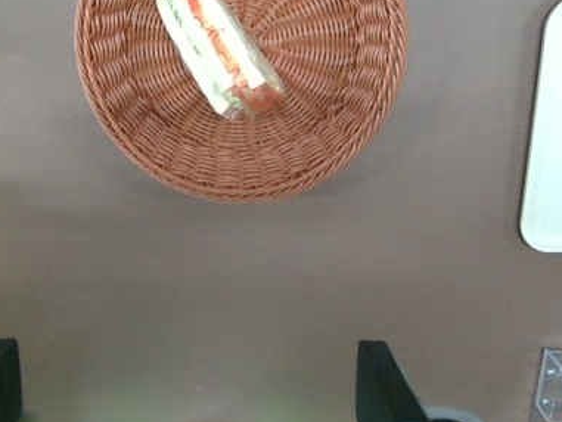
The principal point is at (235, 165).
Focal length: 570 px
<question>How far is the sandwich from the fingertips along the camera's axes (x right, y up, z forward)? Express x, y, z in metres as the signed offset from the fingertips to it.</question>
<answer>(-0.001, 0.148, 0.297)</answer>
